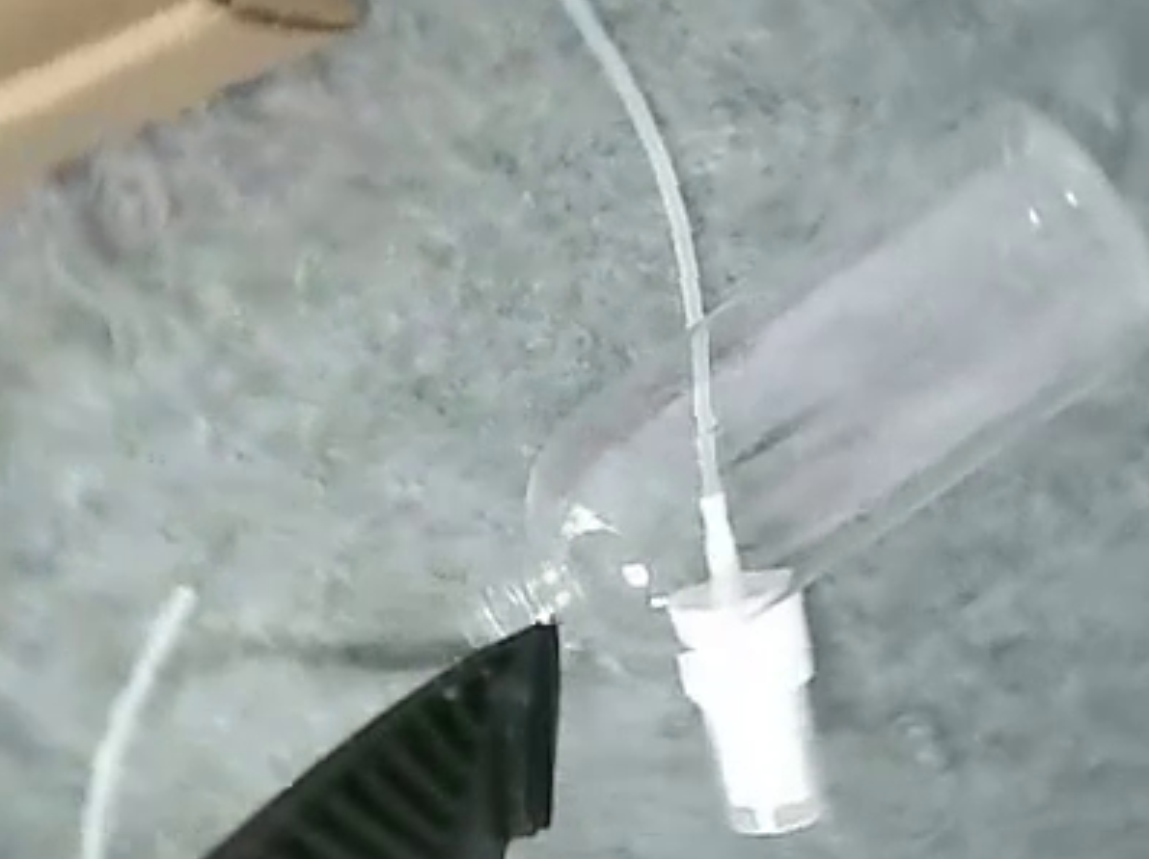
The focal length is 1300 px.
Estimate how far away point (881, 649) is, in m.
0.240
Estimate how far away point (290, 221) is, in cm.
23.2
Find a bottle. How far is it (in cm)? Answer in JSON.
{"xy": [878, 374], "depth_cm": 22.9}
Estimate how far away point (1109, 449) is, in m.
0.229
